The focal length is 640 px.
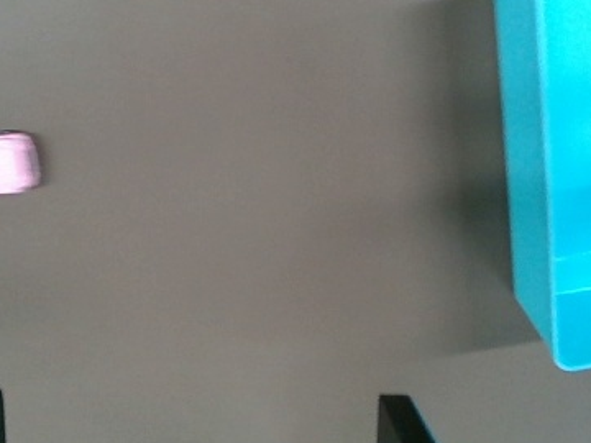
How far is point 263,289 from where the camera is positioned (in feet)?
1.97

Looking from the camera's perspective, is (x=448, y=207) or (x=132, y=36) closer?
(x=132, y=36)

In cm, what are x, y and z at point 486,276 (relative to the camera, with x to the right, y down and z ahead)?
(17.7, 5.0, 61.6)

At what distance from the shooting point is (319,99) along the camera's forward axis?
1.782ft

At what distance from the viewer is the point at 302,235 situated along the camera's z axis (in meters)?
0.59

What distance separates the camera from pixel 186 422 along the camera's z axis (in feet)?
2.12

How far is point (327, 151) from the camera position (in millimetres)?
560

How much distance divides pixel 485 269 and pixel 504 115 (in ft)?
0.48

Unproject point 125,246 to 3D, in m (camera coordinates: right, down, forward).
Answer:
(-0.156, 0.023, 0.575)

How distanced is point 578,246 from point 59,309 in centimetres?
48.9

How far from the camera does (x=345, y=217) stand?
1.914 ft

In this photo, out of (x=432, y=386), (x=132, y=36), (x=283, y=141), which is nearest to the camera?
(x=132, y=36)

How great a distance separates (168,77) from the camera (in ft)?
1.72

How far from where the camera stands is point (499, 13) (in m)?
0.52

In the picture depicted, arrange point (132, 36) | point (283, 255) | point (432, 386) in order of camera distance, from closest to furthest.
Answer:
1. point (132, 36)
2. point (283, 255)
3. point (432, 386)

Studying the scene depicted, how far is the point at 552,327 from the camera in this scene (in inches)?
21.01

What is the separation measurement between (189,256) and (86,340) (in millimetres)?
134

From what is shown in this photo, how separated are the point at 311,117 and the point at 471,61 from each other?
143 mm

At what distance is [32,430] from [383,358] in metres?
0.36

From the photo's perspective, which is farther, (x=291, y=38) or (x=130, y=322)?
(x=130, y=322)

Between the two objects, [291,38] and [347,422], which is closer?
[291,38]

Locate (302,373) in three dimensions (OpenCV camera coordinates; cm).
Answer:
(0.6, 14.8, 63.7)

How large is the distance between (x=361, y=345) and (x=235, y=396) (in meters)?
0.14
